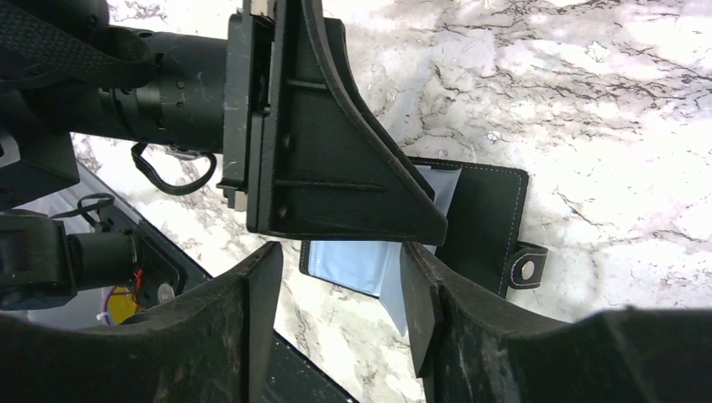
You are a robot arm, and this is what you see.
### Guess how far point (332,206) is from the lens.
160 mm

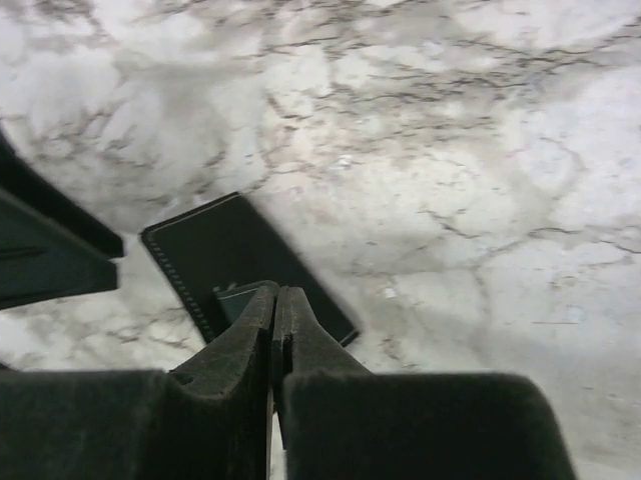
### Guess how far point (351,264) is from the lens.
235 mm

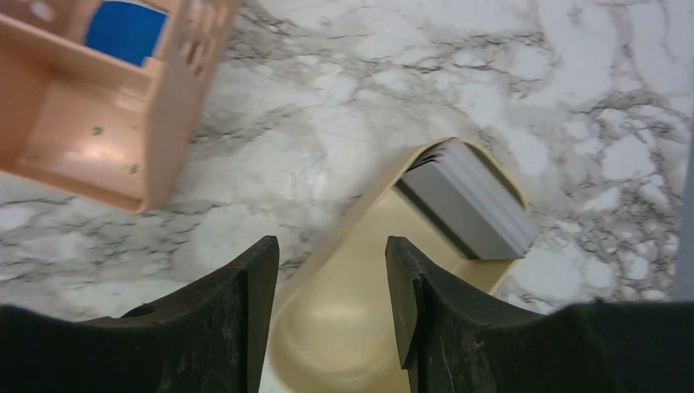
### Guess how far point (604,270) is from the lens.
305 mm

